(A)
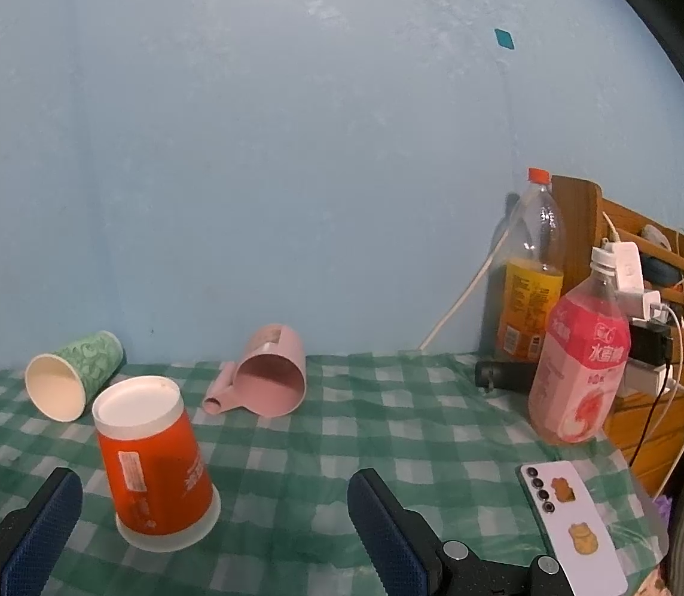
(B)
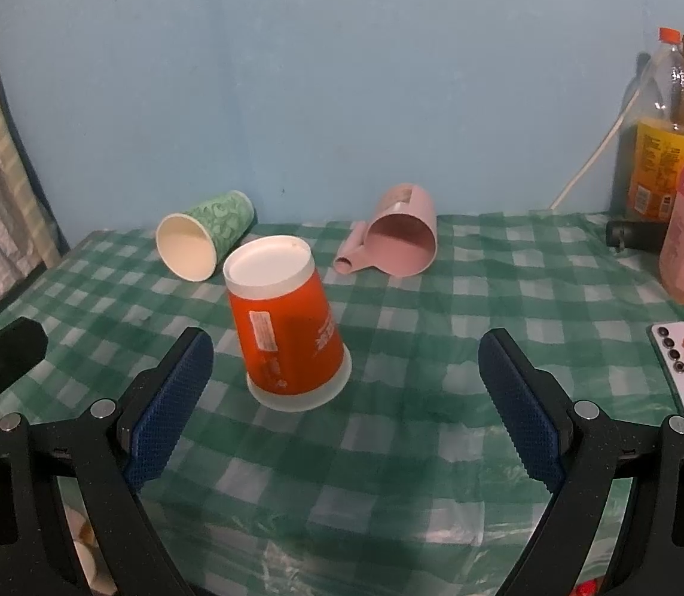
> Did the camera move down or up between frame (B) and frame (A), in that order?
up
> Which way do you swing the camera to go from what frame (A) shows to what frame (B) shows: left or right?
left
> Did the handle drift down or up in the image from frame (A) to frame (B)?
up
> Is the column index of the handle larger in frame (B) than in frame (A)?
yes
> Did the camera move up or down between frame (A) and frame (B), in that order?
down
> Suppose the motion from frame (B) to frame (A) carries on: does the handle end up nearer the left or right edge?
left
